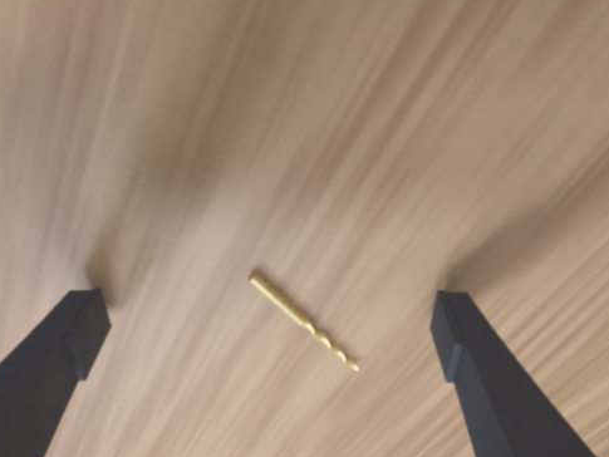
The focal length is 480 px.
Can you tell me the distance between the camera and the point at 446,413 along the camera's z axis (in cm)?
18.9

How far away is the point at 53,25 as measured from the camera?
0.11 metres

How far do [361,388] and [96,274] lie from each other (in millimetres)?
102

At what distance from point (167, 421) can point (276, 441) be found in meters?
0.04

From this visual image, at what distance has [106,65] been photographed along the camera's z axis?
11.1 centimetres

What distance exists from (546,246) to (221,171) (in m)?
0.10

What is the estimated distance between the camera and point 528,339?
16.5 centimetres

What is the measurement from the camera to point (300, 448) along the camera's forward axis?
20.2 centimetres

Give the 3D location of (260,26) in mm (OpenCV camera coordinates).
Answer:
(-10, -45, 107)

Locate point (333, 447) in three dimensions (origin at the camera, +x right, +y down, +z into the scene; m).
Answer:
(0.012, 0.092, 0.201)

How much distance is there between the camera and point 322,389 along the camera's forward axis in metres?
0.18

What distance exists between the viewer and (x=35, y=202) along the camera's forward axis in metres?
0.13

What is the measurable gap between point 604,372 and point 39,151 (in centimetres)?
20.0

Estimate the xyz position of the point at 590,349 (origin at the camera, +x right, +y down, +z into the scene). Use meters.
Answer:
(0.101, 0.043, 0.169)

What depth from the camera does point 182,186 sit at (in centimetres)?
13.0

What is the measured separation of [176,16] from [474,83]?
0.231ft

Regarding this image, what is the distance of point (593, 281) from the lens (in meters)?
0.15
